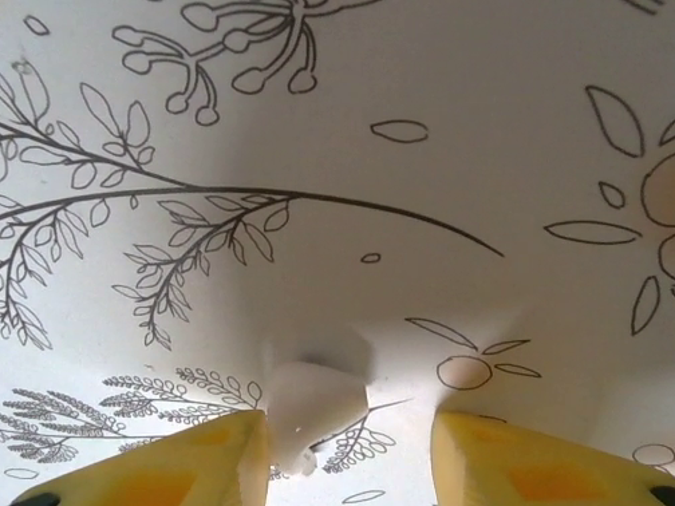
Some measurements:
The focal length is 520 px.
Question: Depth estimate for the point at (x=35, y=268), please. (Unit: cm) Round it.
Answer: 9 centimetres

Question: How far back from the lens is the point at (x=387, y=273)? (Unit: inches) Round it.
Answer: 3 inches

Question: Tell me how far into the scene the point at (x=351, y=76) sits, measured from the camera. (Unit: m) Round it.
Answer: 0.06 metres

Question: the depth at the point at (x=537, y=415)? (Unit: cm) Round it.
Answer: 9 centimetres

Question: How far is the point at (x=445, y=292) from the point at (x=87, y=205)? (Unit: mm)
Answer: 56 millimetres

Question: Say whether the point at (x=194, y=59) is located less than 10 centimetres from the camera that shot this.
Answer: yes

